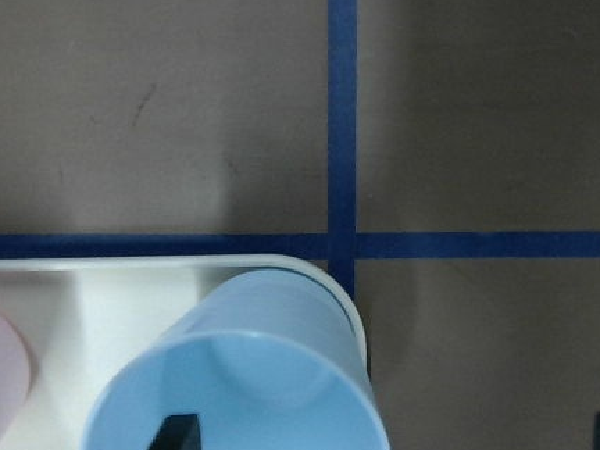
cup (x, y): x=246, y=415
